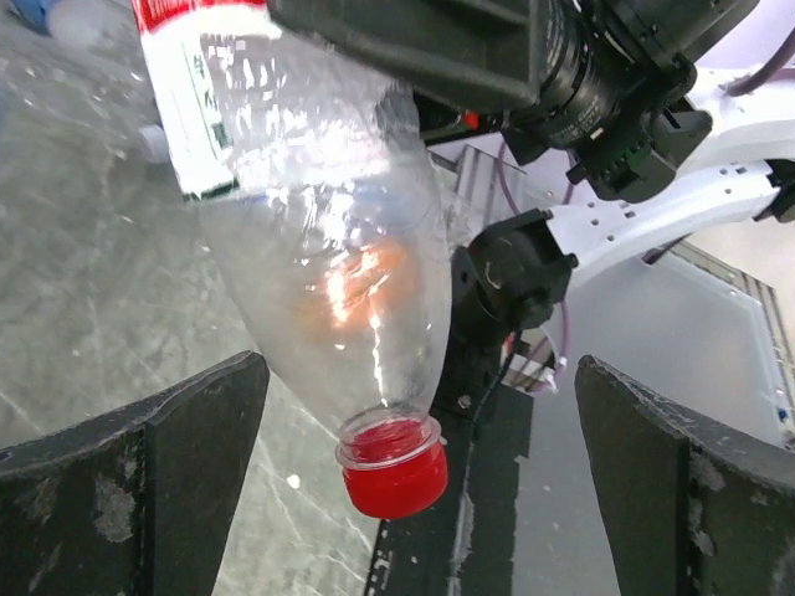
Euclidean distance to the white cap at (150, 133) from fingertips (inches): 17.2
tool tip to the bottle at (301, 164) along axis (inches): 0.9
the bottle at (301, 164) left or right of hand: left
